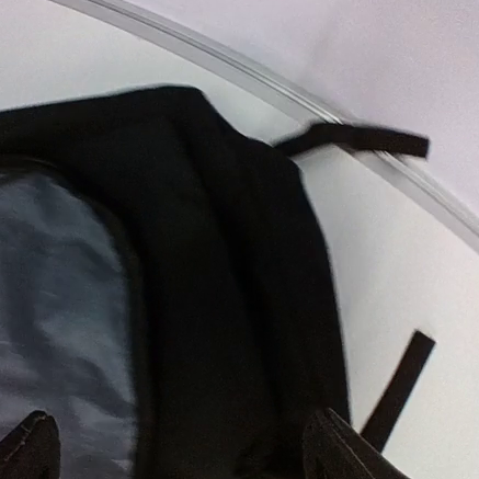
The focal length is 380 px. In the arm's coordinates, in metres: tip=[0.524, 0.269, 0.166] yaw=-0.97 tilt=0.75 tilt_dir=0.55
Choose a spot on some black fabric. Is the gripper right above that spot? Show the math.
Black fabric: pixel (354, 136)
Going straight down, the gripper lands at: (177, 379)
Error right in the image ~ 0.154 m
Error up in the image ~ 0.193 m
Image right, in the arm's axes = (cos(yaw), sin(yaw)) = (cos(-0.97), sin(-0.97)) = (0.565, -0.825)
Image up, in the arm's axes = (-sin(yaw), cos(yaw)) = (0.825, 0.565)
Move = error right * image right + error up * image up = 0.154 * (0.565, -0.825) + 0.193 * (0.825, 0.565) = (0.246, -0.018) m
New position = tip + move = (0.524, 0.269) + (0.246, -0.018) = (0.770, 0.251) m
Distance to move = sqrt(0.246**2 + (-0.018)**2) = 0.247 m
Lined up (within 0.02 m)? 0.247 >= 0.02, so no
